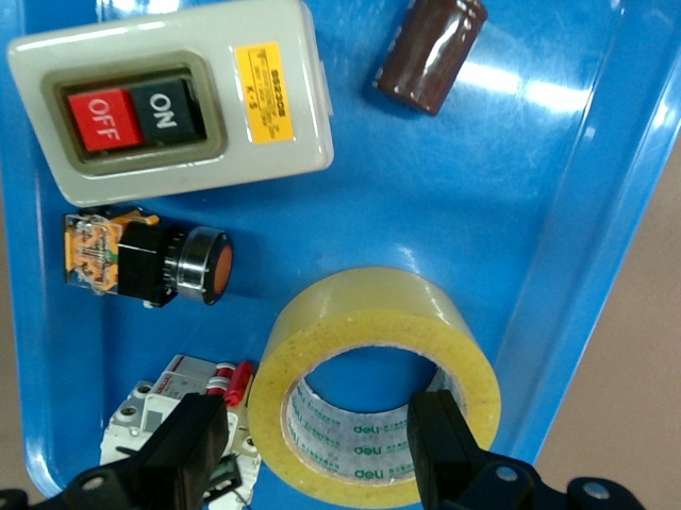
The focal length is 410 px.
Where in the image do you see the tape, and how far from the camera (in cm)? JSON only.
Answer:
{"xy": [376, 385], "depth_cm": 23.7}

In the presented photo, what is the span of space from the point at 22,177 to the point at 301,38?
0.127m

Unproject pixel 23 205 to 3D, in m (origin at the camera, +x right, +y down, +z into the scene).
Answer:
(-0.132, -0.022, 0.168)

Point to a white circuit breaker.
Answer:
(170, 408)

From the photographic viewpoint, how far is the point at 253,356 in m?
0.229

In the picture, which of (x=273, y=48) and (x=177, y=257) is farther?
(x=177, y=257)

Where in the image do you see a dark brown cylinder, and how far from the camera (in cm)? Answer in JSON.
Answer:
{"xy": [431, 54], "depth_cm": 15.4}

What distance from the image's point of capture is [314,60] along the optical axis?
14.3cm

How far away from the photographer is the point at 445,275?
21.3 cm

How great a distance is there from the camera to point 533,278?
0.686 ft

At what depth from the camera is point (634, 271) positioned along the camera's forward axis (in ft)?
0.698

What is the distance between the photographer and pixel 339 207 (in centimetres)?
20.1

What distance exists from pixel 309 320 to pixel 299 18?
0.111 metres

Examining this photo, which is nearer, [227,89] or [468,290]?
[227,89]

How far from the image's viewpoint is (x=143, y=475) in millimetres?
104

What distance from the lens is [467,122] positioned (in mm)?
187

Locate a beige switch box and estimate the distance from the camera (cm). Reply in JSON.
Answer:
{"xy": [170, 101], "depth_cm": 13.2}

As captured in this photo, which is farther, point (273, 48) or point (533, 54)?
point (533, 54)

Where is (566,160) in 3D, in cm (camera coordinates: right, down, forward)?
(10.5, -4.6, 19.2)

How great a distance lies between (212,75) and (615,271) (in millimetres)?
181

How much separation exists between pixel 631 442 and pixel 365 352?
0.581 ft
